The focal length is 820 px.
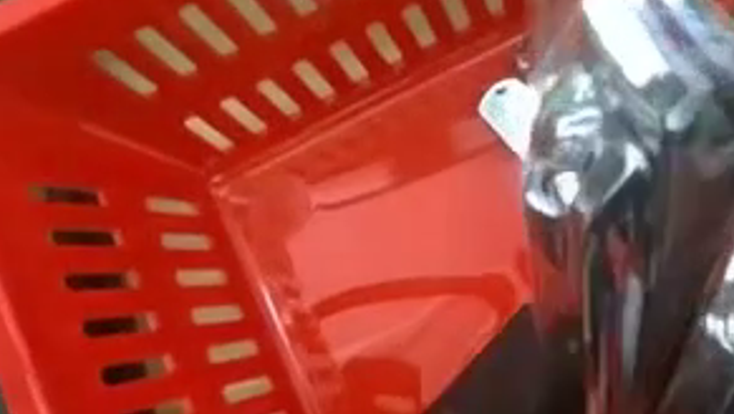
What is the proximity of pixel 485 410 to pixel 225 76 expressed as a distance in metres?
0.090

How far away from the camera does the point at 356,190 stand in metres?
0.160

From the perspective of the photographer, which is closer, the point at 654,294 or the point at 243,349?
the point at 654,294

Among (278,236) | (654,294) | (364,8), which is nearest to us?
(654,294)

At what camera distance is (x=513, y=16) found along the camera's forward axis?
15.4 cm

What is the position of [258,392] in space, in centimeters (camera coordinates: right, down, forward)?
(-1.8, 3.3, 15.1)

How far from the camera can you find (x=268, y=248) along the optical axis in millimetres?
163

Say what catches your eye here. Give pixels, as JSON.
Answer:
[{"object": "clear sachet", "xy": [636, 107]}]

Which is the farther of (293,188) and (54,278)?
(293,188)

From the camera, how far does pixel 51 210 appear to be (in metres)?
0.130

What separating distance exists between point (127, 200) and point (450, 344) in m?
0.061

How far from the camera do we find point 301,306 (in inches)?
6.30

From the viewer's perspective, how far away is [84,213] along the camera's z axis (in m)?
0.136

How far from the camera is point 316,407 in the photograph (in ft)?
0.514

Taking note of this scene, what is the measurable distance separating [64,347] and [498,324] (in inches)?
2.77

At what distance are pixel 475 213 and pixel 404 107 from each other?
0.025 meters

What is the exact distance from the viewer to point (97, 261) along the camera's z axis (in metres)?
0.133

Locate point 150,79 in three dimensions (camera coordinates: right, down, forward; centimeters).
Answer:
(-3.4, -2.1, 14.0)
